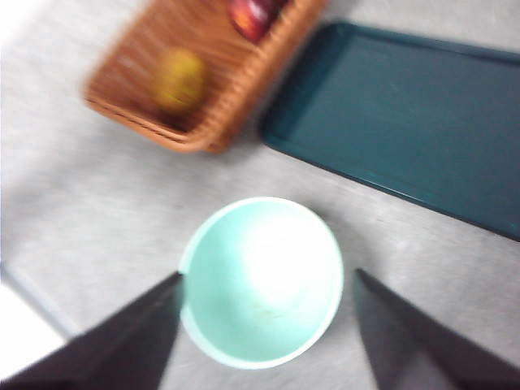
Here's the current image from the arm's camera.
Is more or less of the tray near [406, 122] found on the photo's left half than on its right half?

Less

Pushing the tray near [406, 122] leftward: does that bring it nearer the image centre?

Yes

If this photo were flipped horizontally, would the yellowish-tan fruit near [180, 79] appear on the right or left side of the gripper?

Right

